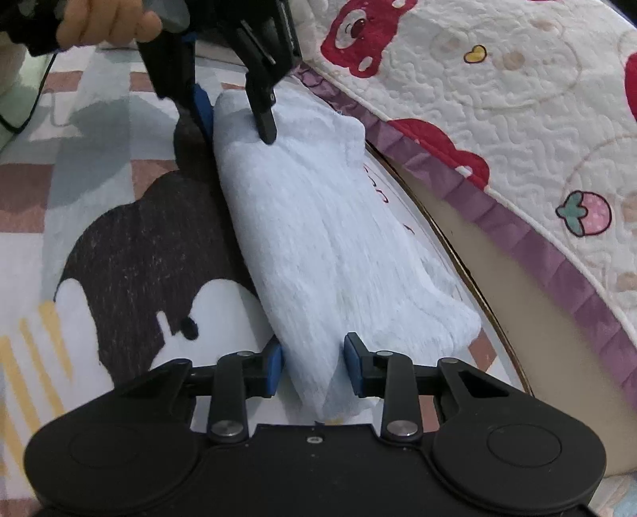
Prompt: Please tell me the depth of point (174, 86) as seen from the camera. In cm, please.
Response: 17.2 centimeters

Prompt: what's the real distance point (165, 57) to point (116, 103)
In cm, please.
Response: 10.0 centimeters

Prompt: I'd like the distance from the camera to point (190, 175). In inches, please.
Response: 8.1 inches

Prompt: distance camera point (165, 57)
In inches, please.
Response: 6.0 inches

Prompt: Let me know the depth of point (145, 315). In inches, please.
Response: 5.2 inches

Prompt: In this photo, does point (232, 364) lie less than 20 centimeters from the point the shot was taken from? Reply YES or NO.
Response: YES

